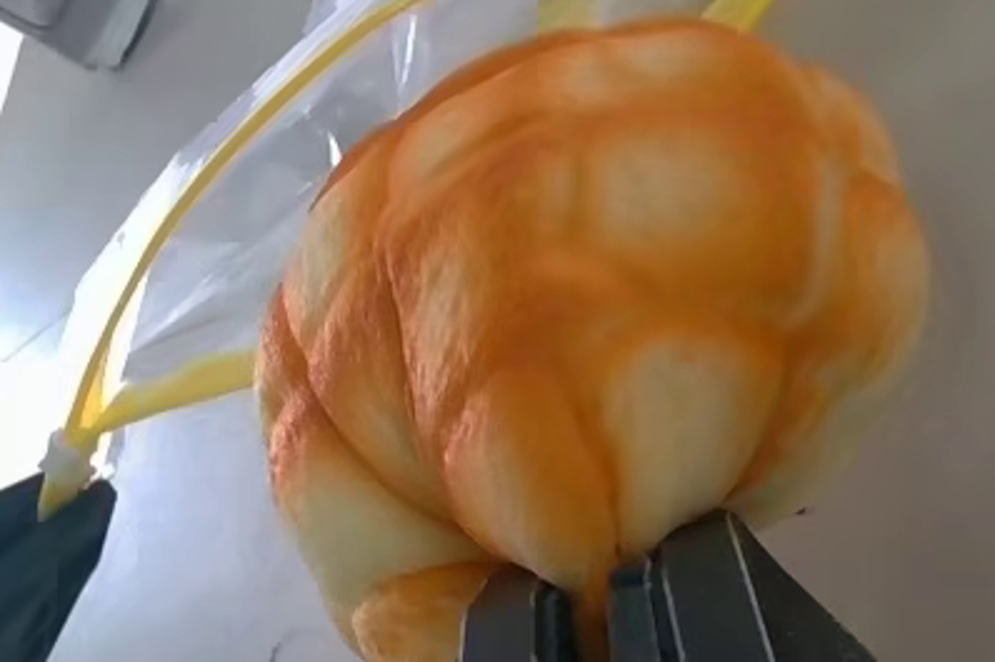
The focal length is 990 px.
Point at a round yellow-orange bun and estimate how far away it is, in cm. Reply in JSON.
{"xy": [596, 306], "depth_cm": 7.6}
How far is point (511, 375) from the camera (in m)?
0.076
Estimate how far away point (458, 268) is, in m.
0.080
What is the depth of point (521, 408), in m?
0.075
